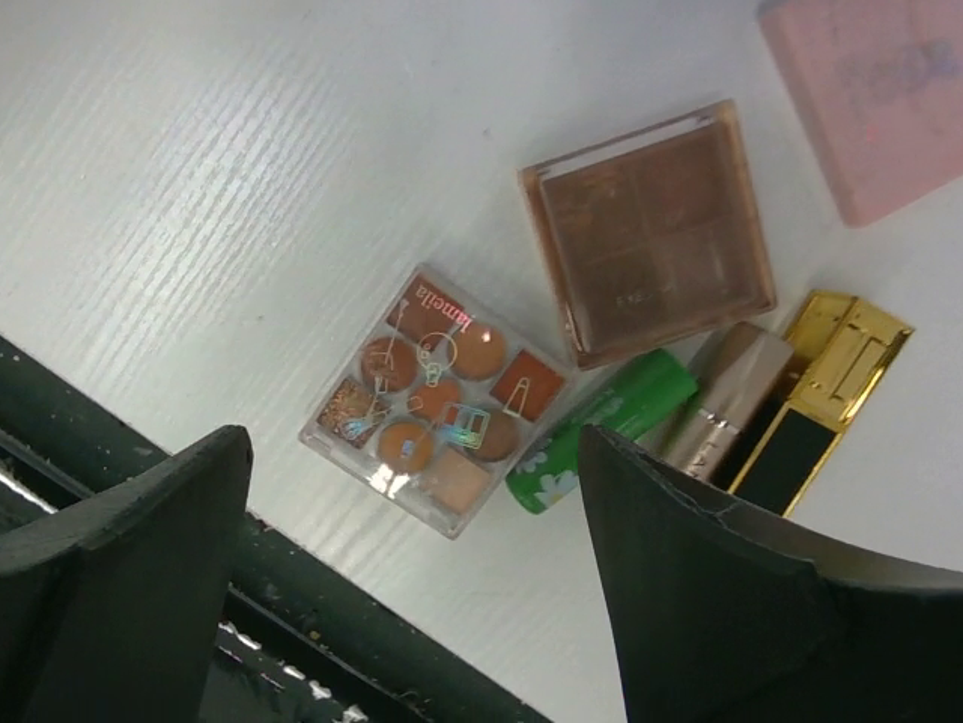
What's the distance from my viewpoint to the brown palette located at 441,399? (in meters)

0.217 m

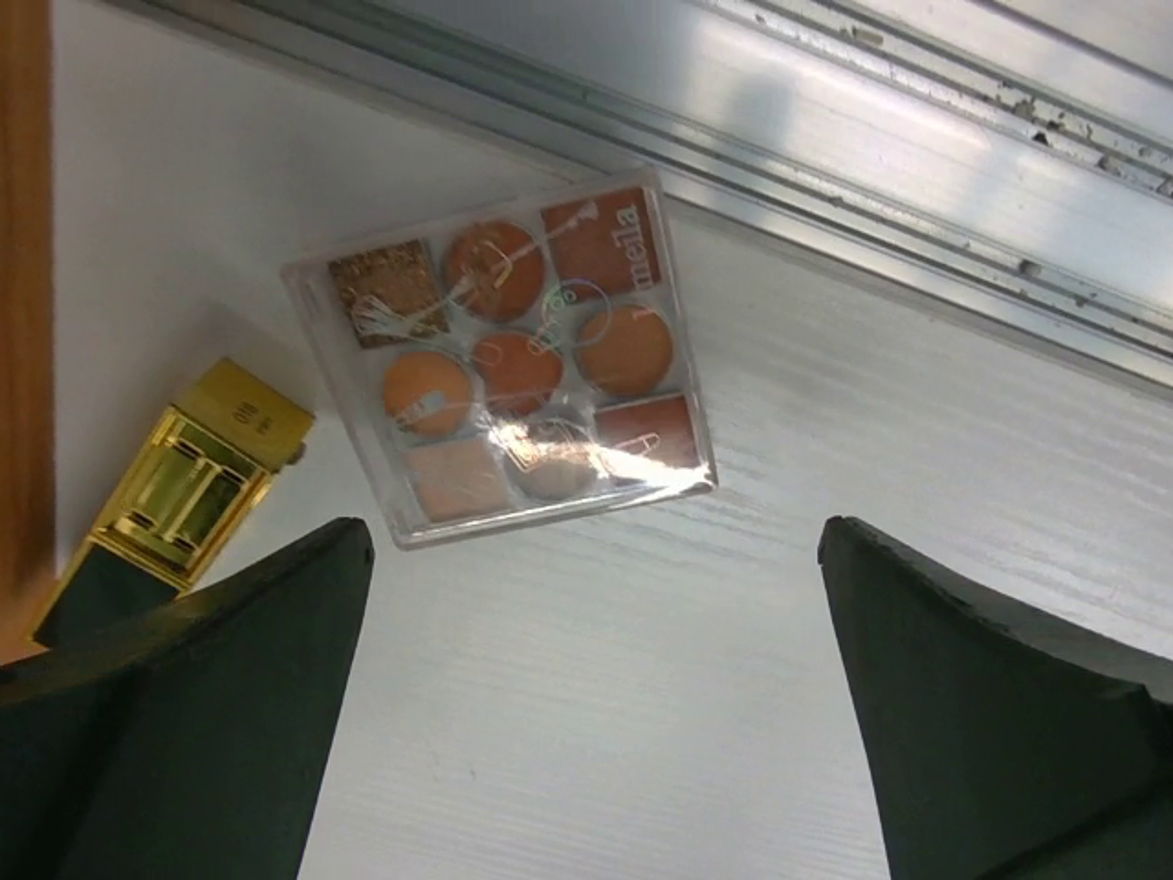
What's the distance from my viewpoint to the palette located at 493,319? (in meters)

0.156 m

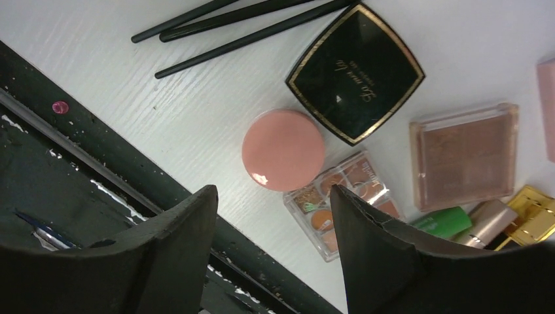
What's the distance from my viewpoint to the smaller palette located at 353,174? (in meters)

0.202 m

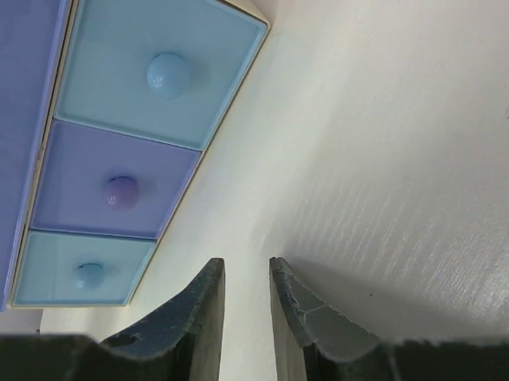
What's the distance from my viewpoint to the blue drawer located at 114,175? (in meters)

0.211 m

